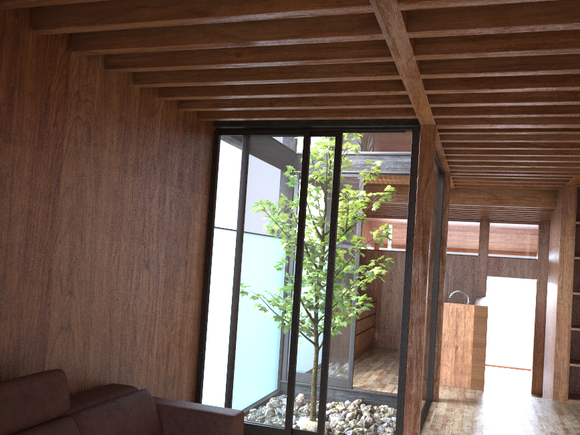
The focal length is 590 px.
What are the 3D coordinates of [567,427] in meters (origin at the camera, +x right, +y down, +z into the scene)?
(2.45, 1.85, 5.20)

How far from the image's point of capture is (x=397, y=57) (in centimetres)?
277

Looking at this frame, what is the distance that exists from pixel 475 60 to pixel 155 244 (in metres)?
2.19

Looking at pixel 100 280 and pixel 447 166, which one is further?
pixel 447 166

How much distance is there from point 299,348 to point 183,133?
1.74 meters

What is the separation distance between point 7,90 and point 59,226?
699 mm

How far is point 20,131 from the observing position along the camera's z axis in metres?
2.67

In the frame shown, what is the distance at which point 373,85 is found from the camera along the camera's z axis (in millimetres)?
3356

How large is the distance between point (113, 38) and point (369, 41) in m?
1.24

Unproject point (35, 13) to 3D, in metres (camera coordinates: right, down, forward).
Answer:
(-1.16, -0.93, 2.72)

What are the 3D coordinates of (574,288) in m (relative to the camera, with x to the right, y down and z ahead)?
(3.21, 0.81, 6.68)

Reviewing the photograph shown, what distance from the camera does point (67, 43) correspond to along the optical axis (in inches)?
116

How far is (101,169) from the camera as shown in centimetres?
324

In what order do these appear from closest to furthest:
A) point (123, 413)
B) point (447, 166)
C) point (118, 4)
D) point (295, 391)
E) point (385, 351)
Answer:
1. point (118, 4)
2. point (123, 413)
3. point (295, 391)
4. point (447, 166)
5. point (385, 351)

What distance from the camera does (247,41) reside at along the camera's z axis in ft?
8.83

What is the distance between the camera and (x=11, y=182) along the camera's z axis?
2.62m

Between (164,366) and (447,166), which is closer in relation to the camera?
(164,366)

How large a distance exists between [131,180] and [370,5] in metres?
1.88

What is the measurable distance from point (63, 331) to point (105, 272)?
44 centimetres

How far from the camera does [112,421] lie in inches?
113

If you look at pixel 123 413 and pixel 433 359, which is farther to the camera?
pixel 433 359

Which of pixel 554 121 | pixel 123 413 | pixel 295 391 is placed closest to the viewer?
pixel 123 413

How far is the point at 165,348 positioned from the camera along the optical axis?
3.98 m
